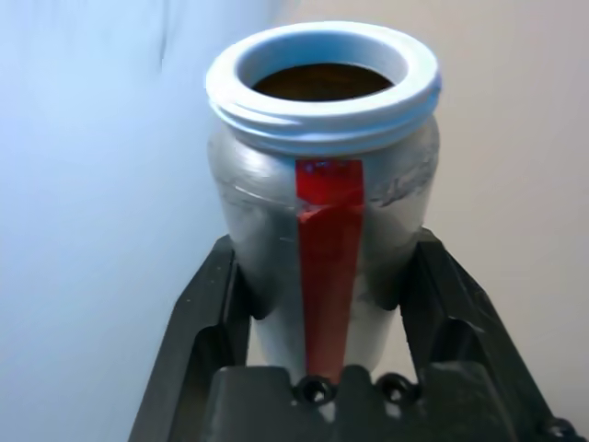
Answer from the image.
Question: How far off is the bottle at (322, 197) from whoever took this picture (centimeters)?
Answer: That's 6.7 cm.

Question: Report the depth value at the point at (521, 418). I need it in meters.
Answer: The point at (521, 418) sits about 0.058 m away.

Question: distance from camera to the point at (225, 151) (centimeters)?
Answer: Close to 7.4 cm.

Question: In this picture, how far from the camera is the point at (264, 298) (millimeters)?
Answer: Approximately 93 mm.

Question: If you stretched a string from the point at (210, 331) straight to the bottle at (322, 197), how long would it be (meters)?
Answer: I'd say 0.037 m.

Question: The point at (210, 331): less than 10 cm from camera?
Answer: yes

